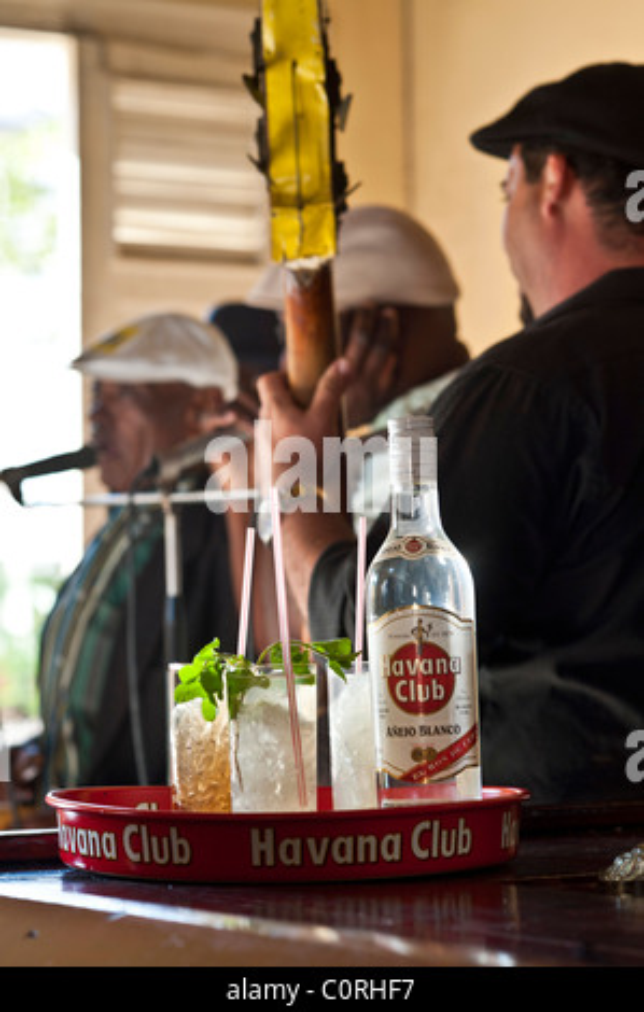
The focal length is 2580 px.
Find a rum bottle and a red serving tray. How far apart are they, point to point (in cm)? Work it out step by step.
Rum bottle: at (423, 638), depth ≈ 169.5 cm
Red serving tray: at (281, 838), depth ≈ 161.1 cm
Difference in the image plane ≈ 15.2 cm
Depth difference = 169.5 - 161.1 = 8.4 cm
Distance = sqrt(difference in the image plane^2 + depth difference^2) = sqrt(15.2^2 + 8.4^2) = 17.4 cm
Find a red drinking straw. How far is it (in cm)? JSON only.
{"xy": [287, 644], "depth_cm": 166.6}
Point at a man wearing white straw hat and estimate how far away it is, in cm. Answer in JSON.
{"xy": [134, 558], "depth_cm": 455.9}
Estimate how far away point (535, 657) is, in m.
2.453
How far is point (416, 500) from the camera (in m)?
1.748
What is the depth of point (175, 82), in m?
5.928
